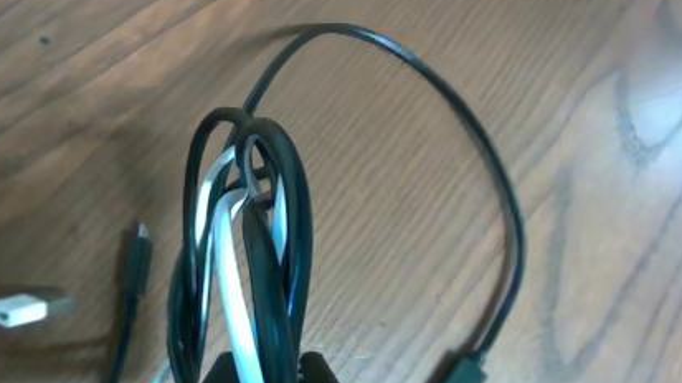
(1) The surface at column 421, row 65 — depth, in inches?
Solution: Roughly 11.2 in
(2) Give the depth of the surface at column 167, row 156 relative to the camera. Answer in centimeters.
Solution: Roughly 22.2 cm
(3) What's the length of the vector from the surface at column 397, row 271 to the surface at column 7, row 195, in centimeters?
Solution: Roughly 16.7 cm
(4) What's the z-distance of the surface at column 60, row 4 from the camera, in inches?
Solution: Roughly 8.7 in
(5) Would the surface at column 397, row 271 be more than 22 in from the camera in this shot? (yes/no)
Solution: No
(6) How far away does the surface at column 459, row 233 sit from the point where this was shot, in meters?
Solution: Roughly 0.267 m
